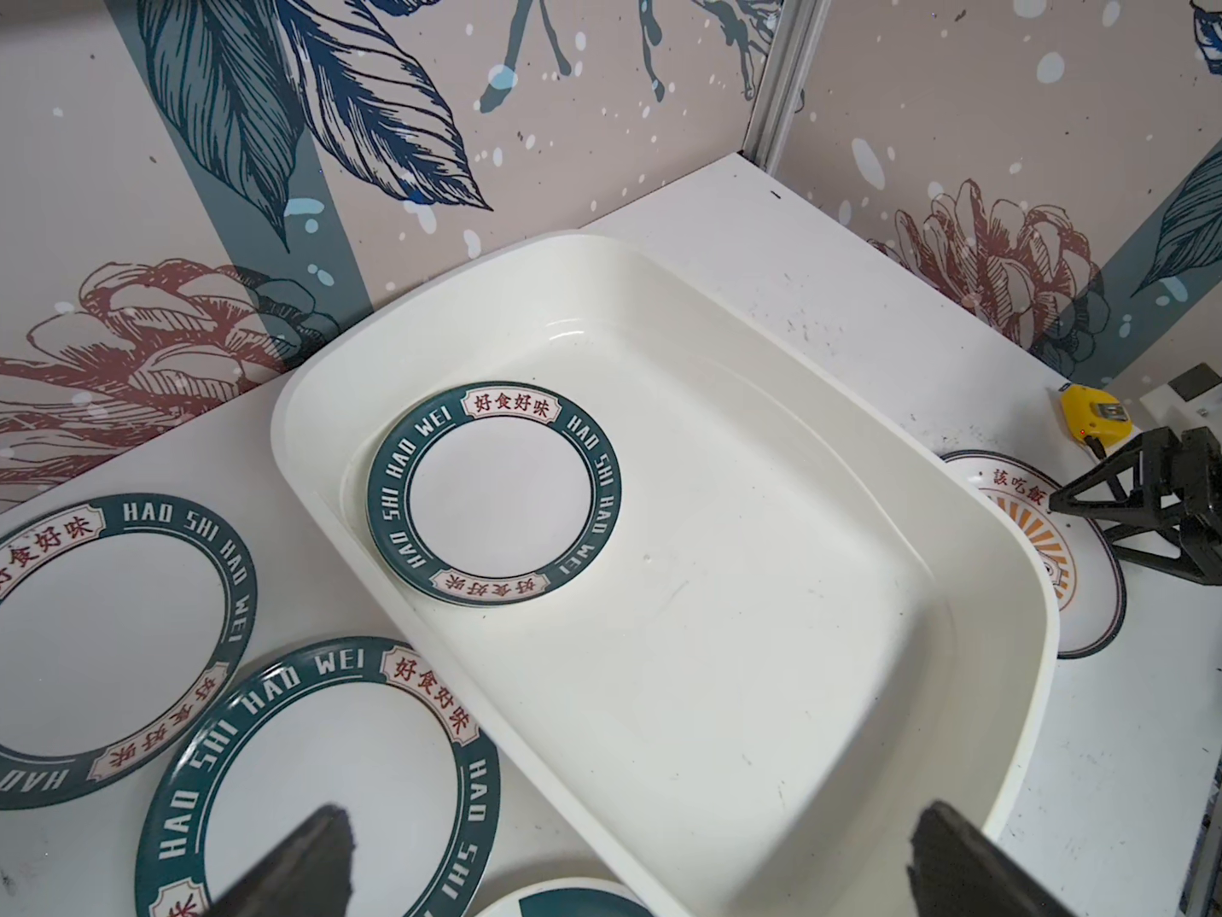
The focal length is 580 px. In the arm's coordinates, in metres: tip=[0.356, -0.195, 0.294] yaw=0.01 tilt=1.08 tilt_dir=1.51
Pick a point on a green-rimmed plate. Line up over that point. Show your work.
Green-rimmed plate: pixel (494, 478)
Where the gripper would land: (568, 898)
Error right in the picture ≈ -0.072 m
Error up in the picture ≈ 0.250 m
Picture right, in the arm's axes = (cos(yaw), sin(yaw)) = (cos(0.01), sin(0.01)) = (1.000, 0.010)
Picture up, in the arm's axes = (-sin(yaw), cos(yaw)) = (-0.010, 1.000)
Move = error right * picture right + error up * picture up = -0.072 * (1.000, 0.010) + 0.250 * (-0.010, 1.000) = (-0.074, 0.249) m
Target = tip + move = (0.356, -0.195) + (-0.074, 0.249) = (0.282, 0.054) m
Distance to move = sqrt((-0.074)^2 + 0.249^2) = 0.260 m
Lined up already (within 0.02 m)? 0.260 >= 0.02, so no
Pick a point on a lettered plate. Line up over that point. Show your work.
Lettered plate: pixel (340, 727)
Where the gripper would land: (568, 898)
Error right in the picture ≈ -0.140 m
Error up in the picture ≈ 0.080 m
Picture right, in the arm's axes = (cos(yaw), sin(yaw)) = (cos(0.01), sin(0.01)) = (1.000, 0.010)
Picture up, in the arm's axes = (-sin(yaw), cos(yaw)) = (-0.010, 1.000)
Move = error right * picture right + error up * picture up = -0.140 * (1.000, 0.010) + 0.080 * (-0.010, 1.000) = (-0.141, 0.079) m
Target = tip + move = (0.356, -0.195) + (-0.141, 0.079) = (0.215, -0.116) m
Distance to move = sqrt((-0.141)^2 + 0.079^2) = 0.162 m
Lined up already (within 0.02 m)? 0.162 >= 0.02, so no
